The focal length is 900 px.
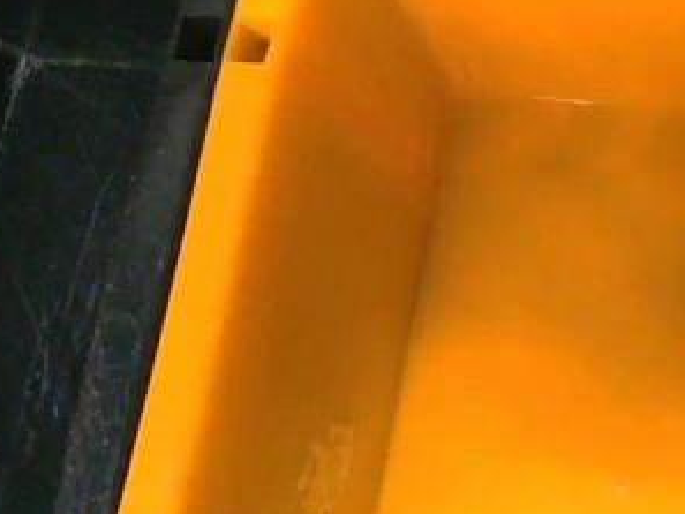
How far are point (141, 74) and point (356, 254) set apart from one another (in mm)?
102

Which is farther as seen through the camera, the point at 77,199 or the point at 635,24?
the point at 77,199

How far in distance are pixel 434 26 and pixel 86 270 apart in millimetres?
112

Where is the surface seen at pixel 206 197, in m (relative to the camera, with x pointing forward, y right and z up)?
(0.130, -0.019, 0.008)

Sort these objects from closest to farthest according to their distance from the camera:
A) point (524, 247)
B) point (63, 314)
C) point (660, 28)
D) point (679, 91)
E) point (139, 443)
point (139, 443), point (660, 28), point (679, 91), point (524, 247), point (63, 314)

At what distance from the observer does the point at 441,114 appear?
7.56 inches

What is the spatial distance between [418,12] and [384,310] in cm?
5.6

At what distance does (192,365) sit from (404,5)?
0.244 ft

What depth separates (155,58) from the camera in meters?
0.232

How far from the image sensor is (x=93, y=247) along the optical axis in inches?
9.08

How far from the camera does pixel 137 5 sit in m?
0.199

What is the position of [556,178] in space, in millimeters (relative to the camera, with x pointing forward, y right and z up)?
(190, 46, 17)

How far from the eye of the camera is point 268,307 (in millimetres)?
134

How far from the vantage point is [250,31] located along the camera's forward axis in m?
0.135

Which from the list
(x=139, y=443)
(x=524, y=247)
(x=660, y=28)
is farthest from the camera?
(x=524, y=247)

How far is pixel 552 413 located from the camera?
0.180 metres

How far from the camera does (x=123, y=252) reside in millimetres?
135

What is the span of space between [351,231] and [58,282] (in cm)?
10.3

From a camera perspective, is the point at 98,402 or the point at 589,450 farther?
the point at 589,450

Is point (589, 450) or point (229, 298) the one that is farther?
point (589, 450)

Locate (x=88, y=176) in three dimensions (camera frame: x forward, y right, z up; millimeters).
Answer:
(236, -63, 20)

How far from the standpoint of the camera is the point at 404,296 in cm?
18.7
